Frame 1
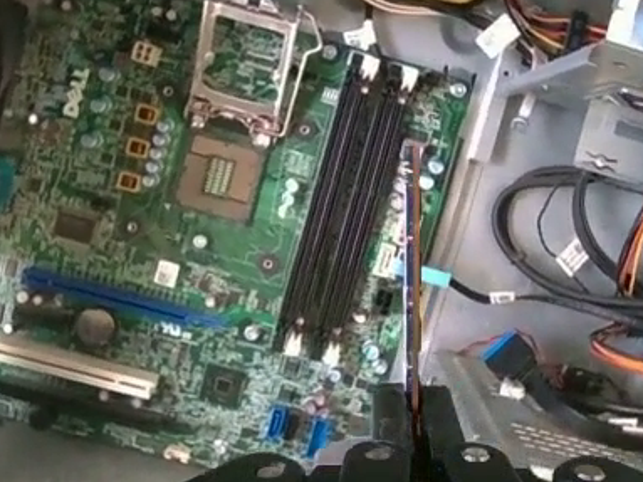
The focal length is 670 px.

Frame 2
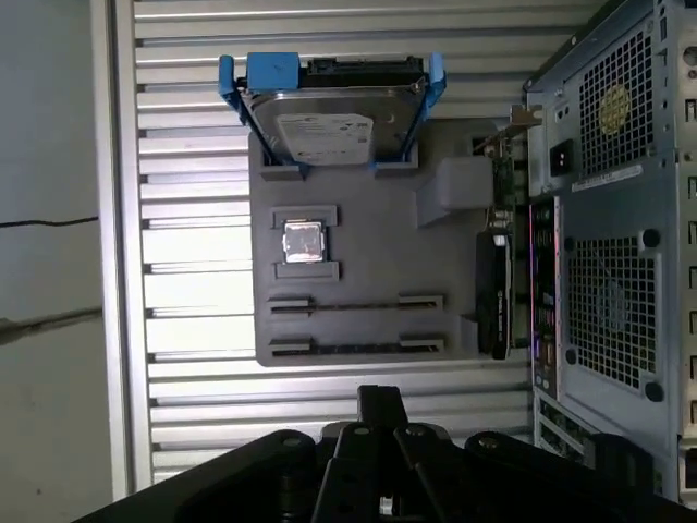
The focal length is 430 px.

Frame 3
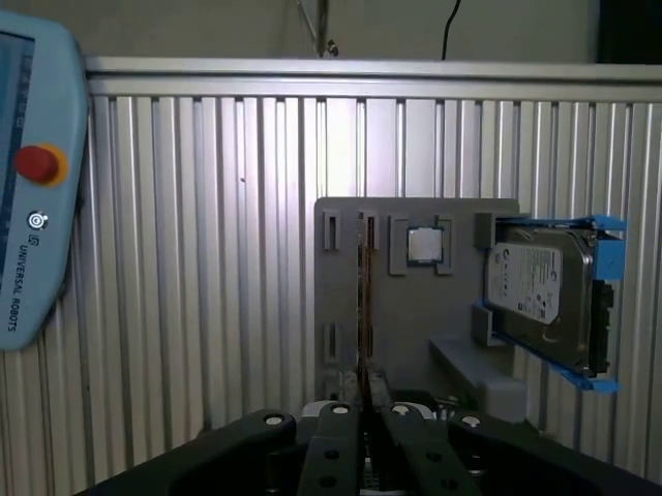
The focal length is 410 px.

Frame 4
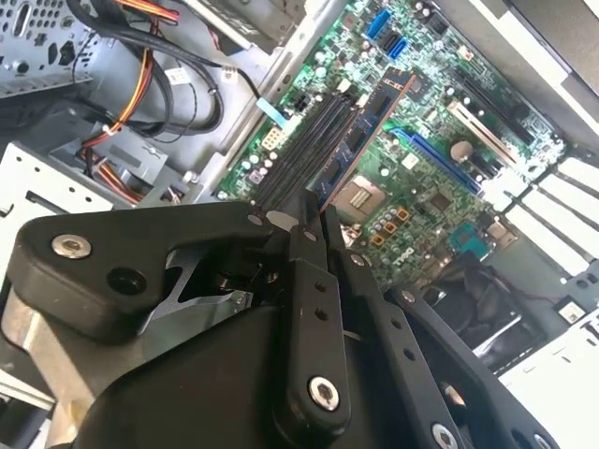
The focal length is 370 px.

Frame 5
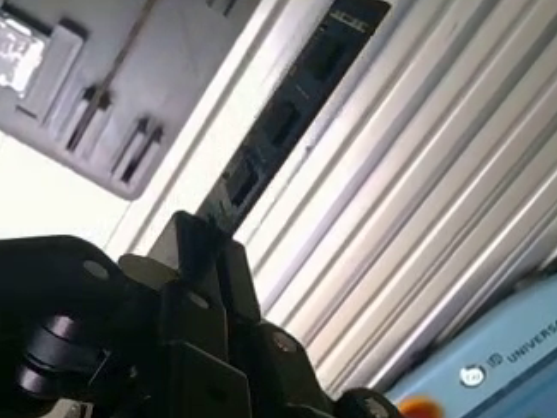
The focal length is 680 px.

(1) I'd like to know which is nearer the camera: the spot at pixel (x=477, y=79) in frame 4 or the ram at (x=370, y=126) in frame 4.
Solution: Looks like the ram at (x=370, y=126) in frame 4.
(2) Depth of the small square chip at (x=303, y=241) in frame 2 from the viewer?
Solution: Roughly 35.8 centimetres from the viewpoint.
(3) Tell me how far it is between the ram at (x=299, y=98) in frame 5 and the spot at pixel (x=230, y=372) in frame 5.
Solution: I get 7.0 centimetres.
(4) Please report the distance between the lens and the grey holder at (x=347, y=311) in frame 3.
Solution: Around 40.5 centimetres.
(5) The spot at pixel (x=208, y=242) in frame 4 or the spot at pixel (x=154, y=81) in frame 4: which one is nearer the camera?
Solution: The spot at pixel (x=208, y=242) in frame 4 sits closer.
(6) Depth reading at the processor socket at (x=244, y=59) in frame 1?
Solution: The camera is 35.0 centimetres from the processor socket at (x=244, y=59) in frame 1.
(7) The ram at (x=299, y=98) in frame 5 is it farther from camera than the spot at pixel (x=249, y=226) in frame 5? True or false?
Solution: false
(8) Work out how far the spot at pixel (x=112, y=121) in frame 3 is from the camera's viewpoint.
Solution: Roughly 38.8 centimetres.
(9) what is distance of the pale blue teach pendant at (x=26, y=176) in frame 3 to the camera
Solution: Estimated at 33.9 centimetres.
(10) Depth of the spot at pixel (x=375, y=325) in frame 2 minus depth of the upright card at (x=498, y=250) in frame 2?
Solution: That's about 6.9 centimetres.
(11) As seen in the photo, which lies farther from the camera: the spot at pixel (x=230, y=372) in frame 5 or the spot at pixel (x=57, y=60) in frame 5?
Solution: It's the spot at pixel (x=57, y=60) in frame 5.
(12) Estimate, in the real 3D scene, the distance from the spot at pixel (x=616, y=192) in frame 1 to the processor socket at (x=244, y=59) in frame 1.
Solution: ~21.9 centimetres
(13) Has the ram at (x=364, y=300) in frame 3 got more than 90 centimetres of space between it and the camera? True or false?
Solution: false
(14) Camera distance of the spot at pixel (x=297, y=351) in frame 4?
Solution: Around 7.0 centimetres.
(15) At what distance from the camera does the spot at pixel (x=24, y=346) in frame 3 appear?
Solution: Around 37.1 centimetres.
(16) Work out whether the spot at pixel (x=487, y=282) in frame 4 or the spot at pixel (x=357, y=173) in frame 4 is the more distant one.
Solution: Looks like the spot at pixel (x=357, y=173) in frame 4.
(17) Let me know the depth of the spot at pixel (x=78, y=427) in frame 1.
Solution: Estimated at 37.7 centimetres.
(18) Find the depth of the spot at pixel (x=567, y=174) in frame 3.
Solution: It's 41.5 centimetres away.
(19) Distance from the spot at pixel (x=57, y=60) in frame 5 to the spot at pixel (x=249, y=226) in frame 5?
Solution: Around 15.5 centimetres.
